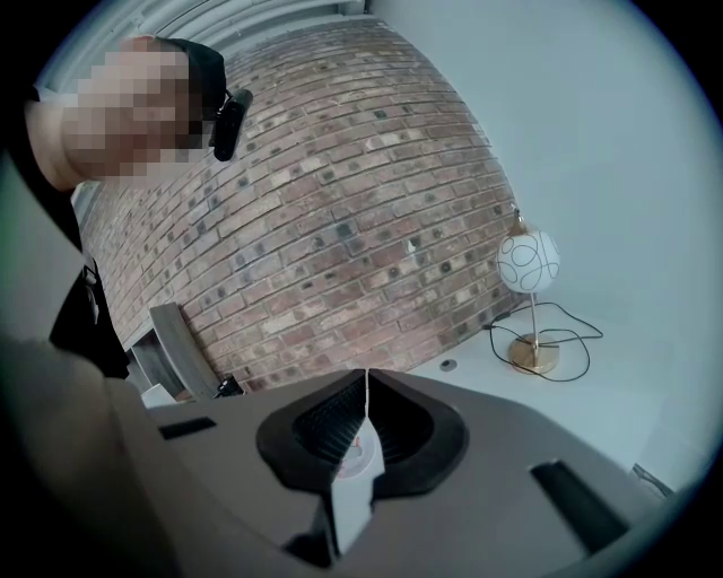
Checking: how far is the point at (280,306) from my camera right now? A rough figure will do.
50 cm
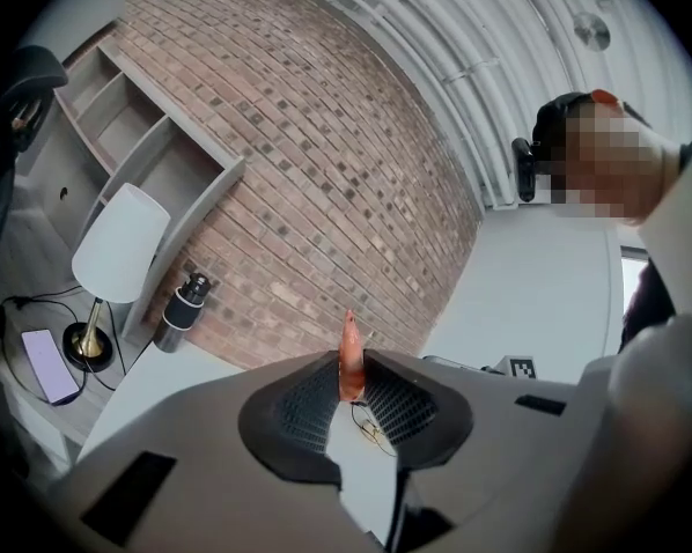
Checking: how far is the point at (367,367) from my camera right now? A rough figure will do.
11 cm
